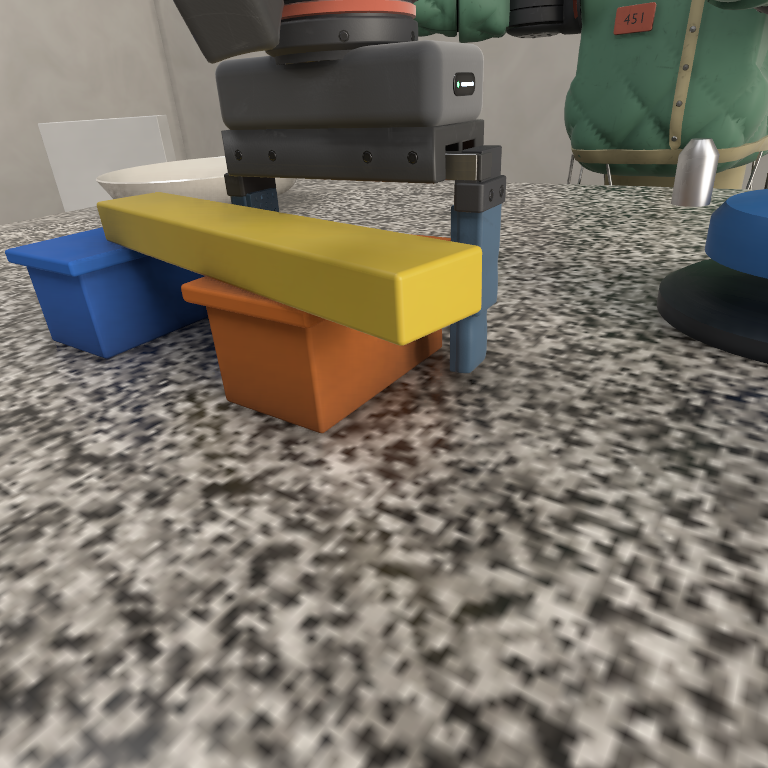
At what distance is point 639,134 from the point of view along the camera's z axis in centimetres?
100.1

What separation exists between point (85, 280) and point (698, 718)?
0.31m

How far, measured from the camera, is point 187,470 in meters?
0.22

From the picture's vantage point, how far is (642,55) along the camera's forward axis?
3.135ft

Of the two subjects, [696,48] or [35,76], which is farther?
[35,76]

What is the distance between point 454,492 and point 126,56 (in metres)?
4.99

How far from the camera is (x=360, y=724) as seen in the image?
0.13 m

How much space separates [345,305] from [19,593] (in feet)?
0.42

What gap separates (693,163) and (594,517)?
0.23 meters

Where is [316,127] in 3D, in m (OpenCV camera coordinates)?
(-0.028, -0.106, 0.236)

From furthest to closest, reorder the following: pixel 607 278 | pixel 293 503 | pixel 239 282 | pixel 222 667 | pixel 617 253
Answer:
pixel 617 253 > pixel 607 278 > pixel 239 282 > pixel 293 503 > pixel 222 667

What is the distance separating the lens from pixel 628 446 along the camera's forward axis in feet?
0.70

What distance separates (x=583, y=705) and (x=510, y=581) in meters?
0.04

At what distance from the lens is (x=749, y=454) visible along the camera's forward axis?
0.673 ft

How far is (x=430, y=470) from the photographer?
0.21 m

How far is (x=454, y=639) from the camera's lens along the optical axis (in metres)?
0.14

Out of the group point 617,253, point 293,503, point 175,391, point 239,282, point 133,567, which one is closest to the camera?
point 133,567

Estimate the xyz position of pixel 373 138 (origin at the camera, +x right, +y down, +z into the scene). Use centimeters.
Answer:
(-0.4, -9.6, 22.2)

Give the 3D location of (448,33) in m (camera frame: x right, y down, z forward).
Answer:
(0.126, -0.684, 1.113)

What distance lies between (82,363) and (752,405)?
331mm

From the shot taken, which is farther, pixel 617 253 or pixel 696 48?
pixel 696 48

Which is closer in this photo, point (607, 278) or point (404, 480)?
point (404, 480)

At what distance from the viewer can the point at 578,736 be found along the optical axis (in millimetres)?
121
